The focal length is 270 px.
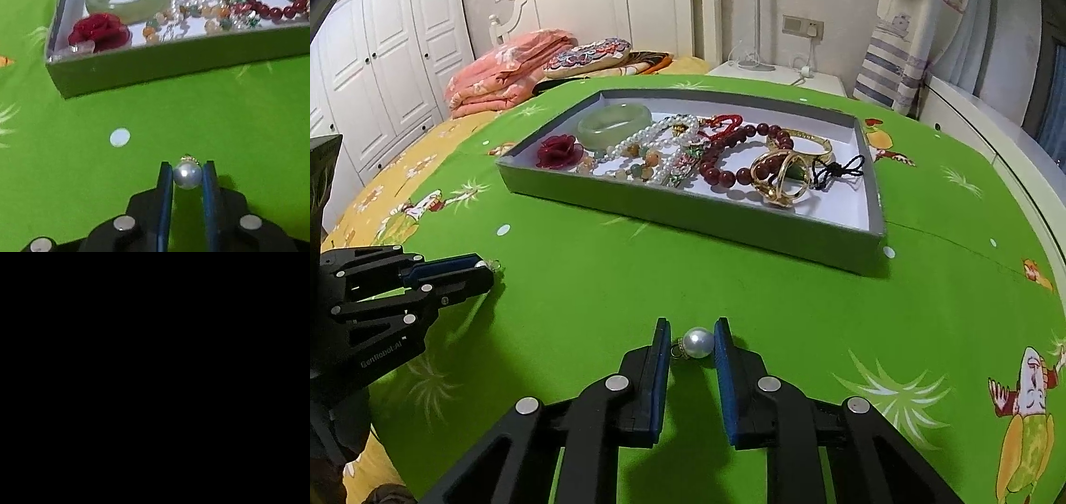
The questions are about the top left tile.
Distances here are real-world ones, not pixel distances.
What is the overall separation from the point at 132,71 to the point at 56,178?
3.24 inches

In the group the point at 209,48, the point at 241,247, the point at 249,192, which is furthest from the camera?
the point at 209,48

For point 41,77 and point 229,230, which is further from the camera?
point 41,77

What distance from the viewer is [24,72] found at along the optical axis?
0.206 meters

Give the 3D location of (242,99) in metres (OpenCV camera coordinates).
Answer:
(0.056, -0.017, 0.169)

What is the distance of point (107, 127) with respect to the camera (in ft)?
0.548

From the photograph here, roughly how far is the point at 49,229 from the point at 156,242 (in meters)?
0.081

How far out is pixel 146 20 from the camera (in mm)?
224

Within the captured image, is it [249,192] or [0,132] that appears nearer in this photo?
[249,192]

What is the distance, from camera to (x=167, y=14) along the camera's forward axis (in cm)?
22.1

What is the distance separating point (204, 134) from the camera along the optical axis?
0.514 ft

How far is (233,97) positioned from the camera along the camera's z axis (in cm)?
17.0

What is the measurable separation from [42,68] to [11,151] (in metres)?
0.077

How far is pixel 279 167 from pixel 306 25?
0.343 ft

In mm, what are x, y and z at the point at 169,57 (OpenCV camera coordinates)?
(9, -43, 170)

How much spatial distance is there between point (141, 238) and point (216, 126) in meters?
0.095

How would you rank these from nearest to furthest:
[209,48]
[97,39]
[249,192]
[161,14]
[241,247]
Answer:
[241,247] → [249,192] → [209,48] → [97,39] → [161,14]

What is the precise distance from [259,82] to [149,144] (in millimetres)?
87

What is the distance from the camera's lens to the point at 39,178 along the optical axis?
15.0cm

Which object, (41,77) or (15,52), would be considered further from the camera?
(15,52)

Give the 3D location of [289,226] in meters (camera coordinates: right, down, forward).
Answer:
(0.065, 0.052, 0.119)

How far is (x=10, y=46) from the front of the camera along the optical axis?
0.232 metres

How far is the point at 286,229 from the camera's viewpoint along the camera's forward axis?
0.118m
